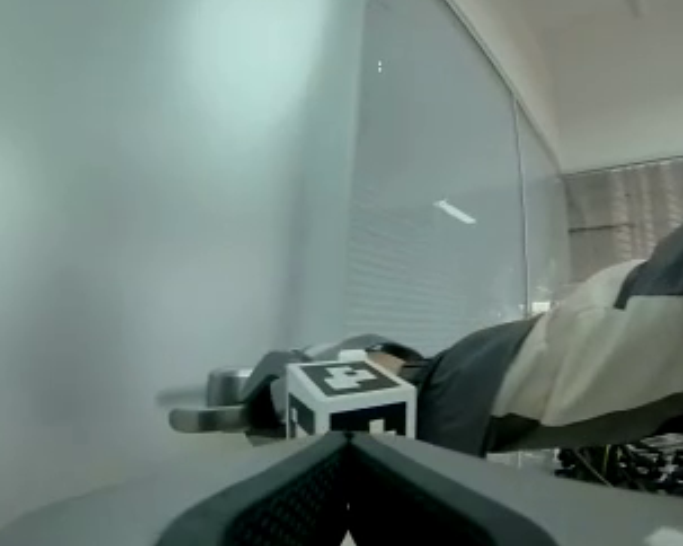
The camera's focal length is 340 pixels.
- viewer distance to the spot at pixel column 206, row 305: 47.0 cm
- the spot at pixel column 321, row 181 distance from the spot at pixel column 639, row 116: 250.6 cm
- measured depth of the spot at pixel column 472, row 37: 120.5 cm
